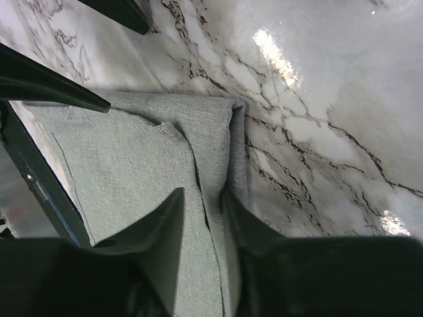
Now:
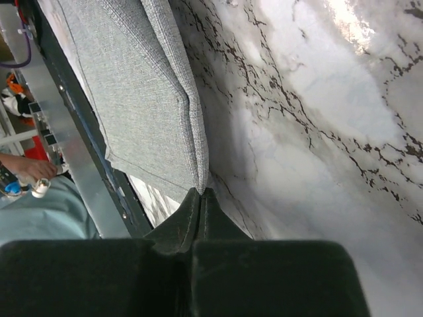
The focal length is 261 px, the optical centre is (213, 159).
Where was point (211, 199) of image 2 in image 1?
on the gripper
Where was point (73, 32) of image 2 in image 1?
[68, 153]
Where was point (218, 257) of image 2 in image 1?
on the gripper
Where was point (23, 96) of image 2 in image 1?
out of view
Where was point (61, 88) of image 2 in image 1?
[29, 177]
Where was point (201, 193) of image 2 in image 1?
on the gripper
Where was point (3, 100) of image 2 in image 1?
out of view
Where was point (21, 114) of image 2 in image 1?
out of view
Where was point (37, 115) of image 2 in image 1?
out of view
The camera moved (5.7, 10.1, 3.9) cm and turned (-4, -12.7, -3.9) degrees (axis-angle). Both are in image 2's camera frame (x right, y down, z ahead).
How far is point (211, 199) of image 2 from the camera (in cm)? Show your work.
In image 1: it moves with the camera, so can't triangulate
Depth: about 12.3 cm
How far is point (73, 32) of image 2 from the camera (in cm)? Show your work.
In image 1: (68, 153)
Lens distortion: small
Without the rotation = (68, 153) rotated by (4, 12.7, 3.9) degrees = (137, 129)
Parallax in y = 129 - 32 = 97 px
Pixels from centre = 129 - 159 = -30 px
Depth = (focal length * move down - pixels from centre * move ahead) / parallax = (261 * 10.1 - (-30) * 3.9) / 97 = (2636.1 - (-117)) / 97 = 2753.1 / 97 = 28.4 cm
